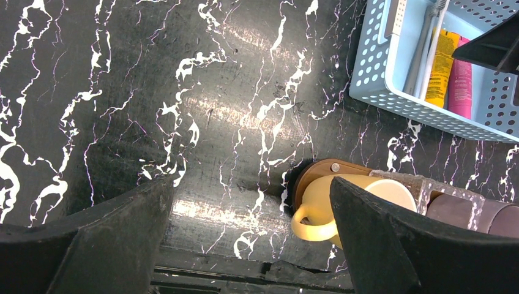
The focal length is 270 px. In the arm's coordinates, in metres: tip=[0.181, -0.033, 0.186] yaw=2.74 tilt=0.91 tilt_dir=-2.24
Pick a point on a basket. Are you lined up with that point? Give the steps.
Basket: pixel (384, 53)
Where the gripper would land, going straight down: (204, 162)
Gap right in the picture ≈ 0.198 m
Gap up in the picture ≈ 0.128 m
Picture right, in the arm's axes = (cos(yaw), sin(yaw)) = (cos(2.74), sin(2.74)) = (-0.920, 0.391)
Picture up, in the arm's axes = (-sin(yaw), cos(yaw)) = (-0.391, -0.920)
Move = gap right × picture right + gap up × picture up = 0.198 × (-0.920, 0.391) + 0.128 × (-0.391, -0.920) = (-0.232, -0.040) m
Goal = tip + move = (0.181, -0.033) + (-0.232, -0.040) = (-0.051, -0.073) m
Distance to move = √((-0.232)² + (-0.040)²) = 0.235 m
Lined up (within 0.02 m)? 0.235 ≥ 0.02, so no
